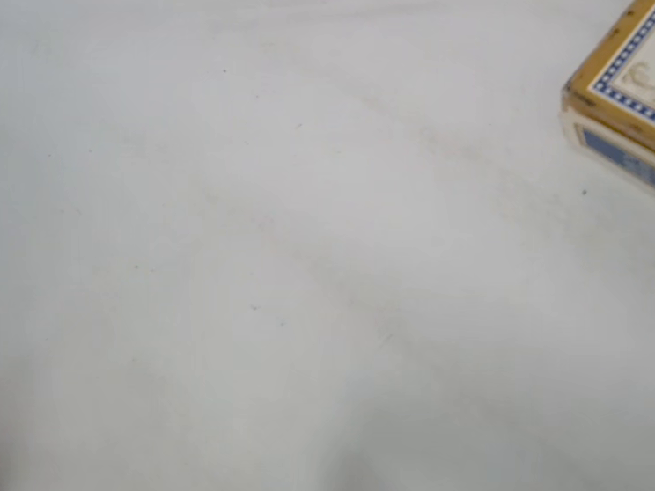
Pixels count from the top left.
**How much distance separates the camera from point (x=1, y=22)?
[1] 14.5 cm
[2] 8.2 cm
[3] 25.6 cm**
3

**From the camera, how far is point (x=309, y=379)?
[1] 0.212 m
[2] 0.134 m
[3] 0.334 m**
2

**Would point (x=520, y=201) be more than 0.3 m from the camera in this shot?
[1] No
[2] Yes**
1

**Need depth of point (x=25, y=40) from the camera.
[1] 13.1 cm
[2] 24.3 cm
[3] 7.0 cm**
2

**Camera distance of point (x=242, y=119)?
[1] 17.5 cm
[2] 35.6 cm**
1

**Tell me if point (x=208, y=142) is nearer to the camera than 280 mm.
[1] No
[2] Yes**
2

